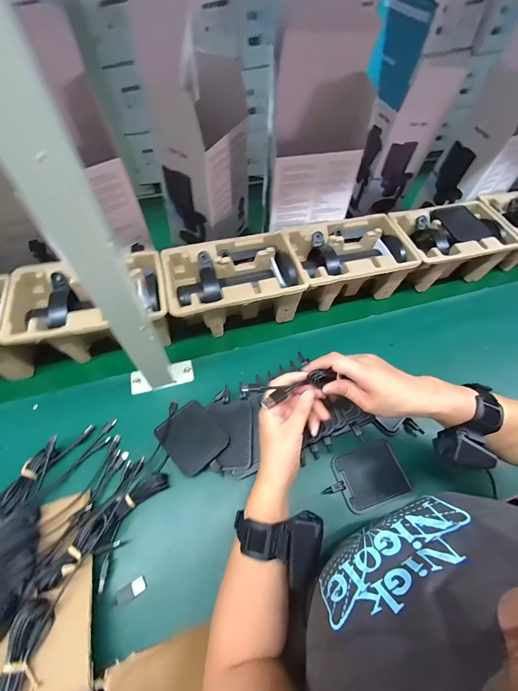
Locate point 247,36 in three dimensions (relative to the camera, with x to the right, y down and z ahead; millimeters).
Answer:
(-24, -622, 589)

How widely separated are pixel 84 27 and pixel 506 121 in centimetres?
78.0

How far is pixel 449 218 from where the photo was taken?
59.9 cm

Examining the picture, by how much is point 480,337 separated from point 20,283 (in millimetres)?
875

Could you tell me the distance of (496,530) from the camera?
9.78 inches

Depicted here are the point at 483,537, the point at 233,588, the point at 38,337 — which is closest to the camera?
the point at 483,537

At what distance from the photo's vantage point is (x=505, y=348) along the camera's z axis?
2.045ft

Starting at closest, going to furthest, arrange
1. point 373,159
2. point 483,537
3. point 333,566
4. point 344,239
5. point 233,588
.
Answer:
point 483,537
point 333,566
point 233,588
point 344,239
point 373,159

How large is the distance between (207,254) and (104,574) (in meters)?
0.470

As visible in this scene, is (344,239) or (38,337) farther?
(344,239)

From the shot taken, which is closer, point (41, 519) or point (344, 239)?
point (41, 519)

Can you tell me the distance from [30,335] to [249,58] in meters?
0.688

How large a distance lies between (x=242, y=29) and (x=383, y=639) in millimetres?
923

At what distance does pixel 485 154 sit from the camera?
57.3 cm

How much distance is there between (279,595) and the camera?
313mm

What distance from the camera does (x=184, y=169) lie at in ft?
1.674

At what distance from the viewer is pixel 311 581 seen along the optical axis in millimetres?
309

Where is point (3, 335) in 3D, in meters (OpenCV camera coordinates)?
(-0.352, -0.014, 0.403)

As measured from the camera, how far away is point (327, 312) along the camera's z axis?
599 millimetres

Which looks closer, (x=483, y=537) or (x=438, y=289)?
(x=483, y=537)

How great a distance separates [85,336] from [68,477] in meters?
0.210

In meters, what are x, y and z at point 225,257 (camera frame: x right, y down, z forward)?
(-0.059, -0.154, 0.512)

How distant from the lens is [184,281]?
0.542m
